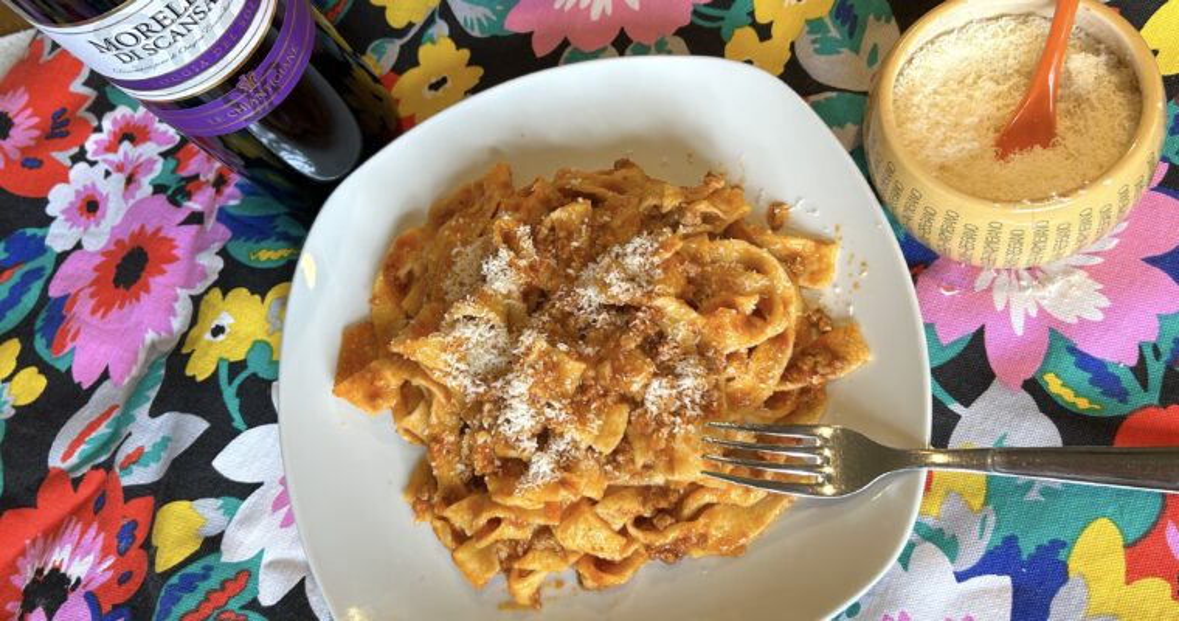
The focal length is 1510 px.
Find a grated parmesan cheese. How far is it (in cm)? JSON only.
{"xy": [993, 90], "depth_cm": 54.0}
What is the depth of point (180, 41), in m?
0.505
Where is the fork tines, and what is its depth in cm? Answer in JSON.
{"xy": [795, 454], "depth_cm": 52.0}
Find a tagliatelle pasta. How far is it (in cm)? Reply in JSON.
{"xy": [591, 370], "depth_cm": 53.7}
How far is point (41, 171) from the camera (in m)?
0.662
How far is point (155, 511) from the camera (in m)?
0.602
